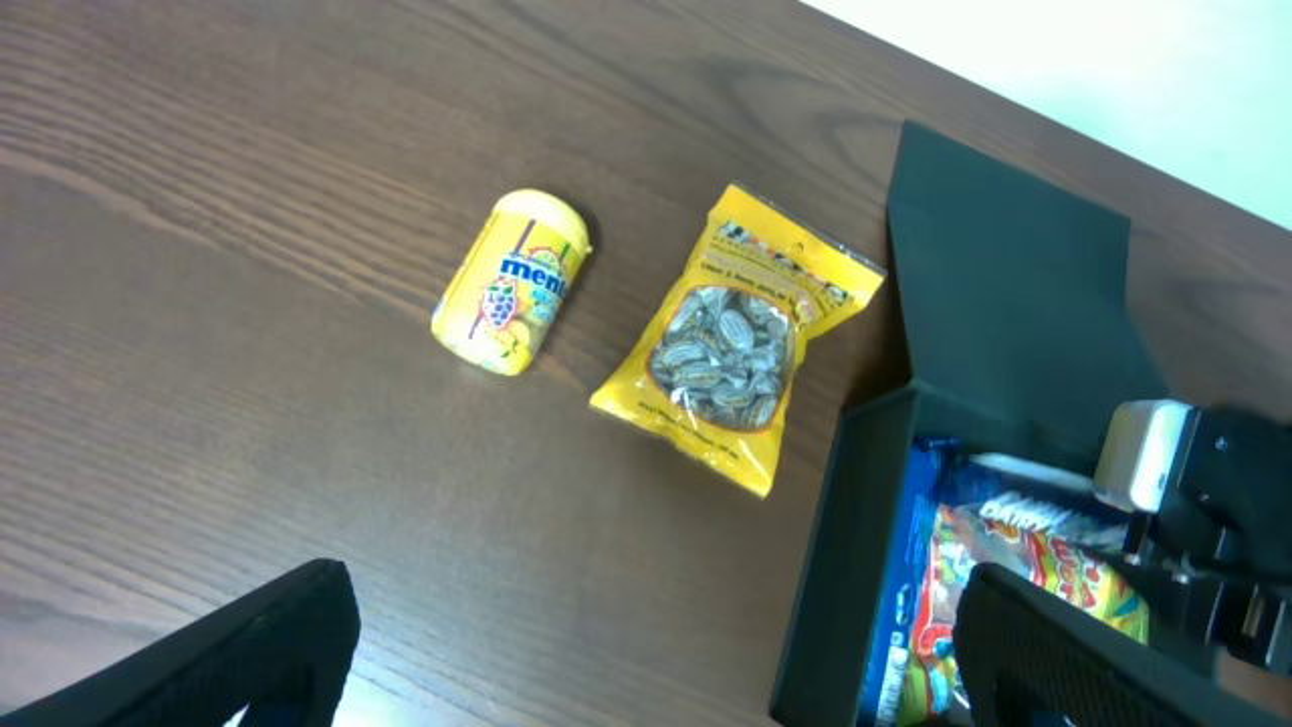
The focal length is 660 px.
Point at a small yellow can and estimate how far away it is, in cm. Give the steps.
Position in the image: (509, 285)
Edge pixels: (470, 361), (556, 198)
Size in the image = √((556 − 470)² + (361 − 198)²) = 184 px
Physical size ≈ 9.8 cm
Distance = focal length × physical size / size in the image = 660 × 9.8 / 184 = 35.2 cm
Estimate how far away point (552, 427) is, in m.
0.377
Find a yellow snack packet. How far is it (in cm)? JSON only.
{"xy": [774, 283], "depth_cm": 38.7}
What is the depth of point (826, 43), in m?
0.499
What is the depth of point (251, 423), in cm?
34.4
